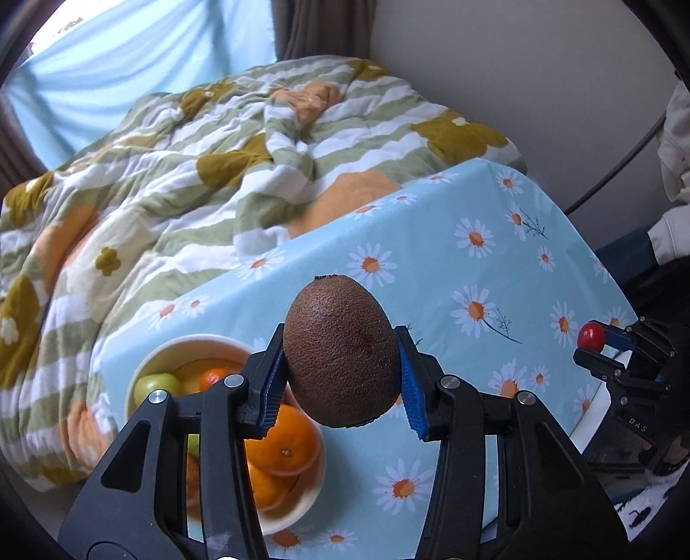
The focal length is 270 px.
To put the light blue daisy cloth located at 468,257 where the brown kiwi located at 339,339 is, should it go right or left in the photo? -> left
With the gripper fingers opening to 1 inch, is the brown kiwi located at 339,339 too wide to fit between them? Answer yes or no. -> yes
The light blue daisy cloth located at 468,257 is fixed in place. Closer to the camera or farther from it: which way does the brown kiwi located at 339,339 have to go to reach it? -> farther
